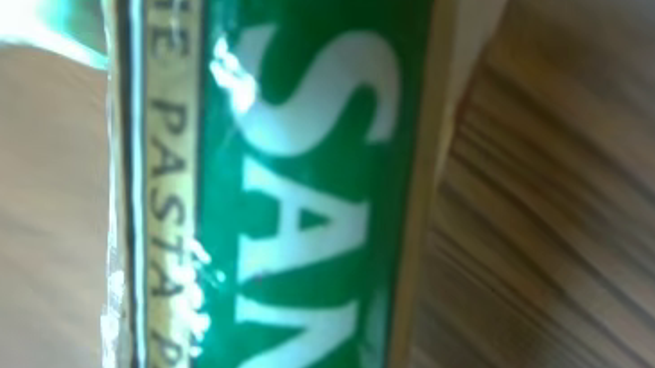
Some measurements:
Query: Work out how far the spot at (x=6, y=140) is from the camera's viewpoint. Report lengths in centimeters. Answer in JSON.
Result: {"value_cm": 24.3}
Query: Work out how far the spot at (x=510, y=363) is from the camera's viewpoint. Report lengths in centimeters. Answer in JSON.
Result: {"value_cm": 17.5}
Query: Work out how far the spot at (x=587, y=85) is from the camera's viewpoint. Report lengths in centimeters. Answer in JSON.
Result: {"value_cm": 14.9}
Query: Work out how far the spot at (x=108, y=192) is from the camera's viewpoint. Report lengths in centimeters. Answer in JSON.
Result: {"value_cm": 22.4}
Query: Work out how far the spot at (x=467, y=101) is from the camera's viewpoint. Report lengths in centimeters. Answer in JSON.
Result: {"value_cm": 16.1}
